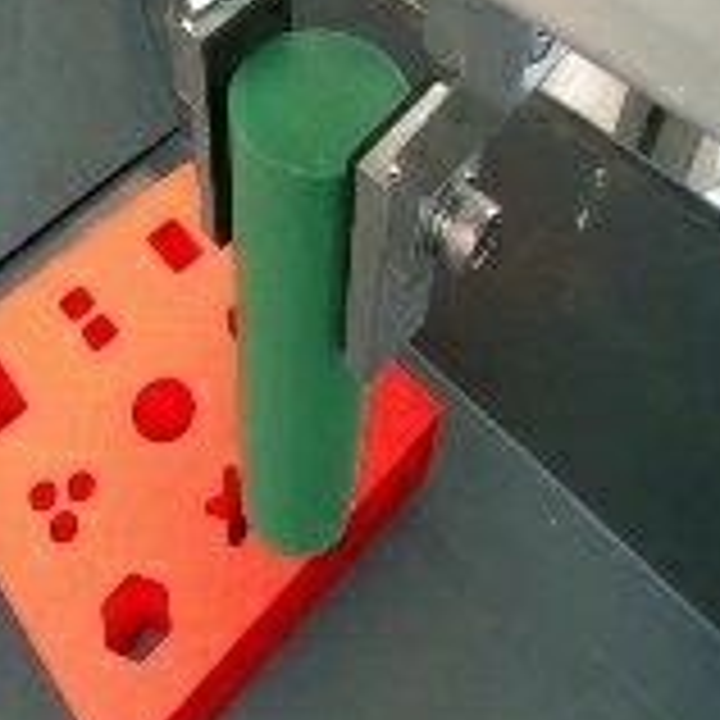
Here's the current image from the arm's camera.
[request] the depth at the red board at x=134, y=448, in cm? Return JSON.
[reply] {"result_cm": 37.9}
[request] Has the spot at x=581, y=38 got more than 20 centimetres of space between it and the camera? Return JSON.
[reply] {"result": false}
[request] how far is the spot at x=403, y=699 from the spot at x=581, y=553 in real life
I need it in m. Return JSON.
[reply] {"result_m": 0.130}
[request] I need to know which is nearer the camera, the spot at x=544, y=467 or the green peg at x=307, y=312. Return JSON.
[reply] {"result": "green peg at x=307, y=312"}
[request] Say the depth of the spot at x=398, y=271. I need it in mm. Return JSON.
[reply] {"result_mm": 115}
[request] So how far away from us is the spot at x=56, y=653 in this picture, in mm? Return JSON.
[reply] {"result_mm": 318}
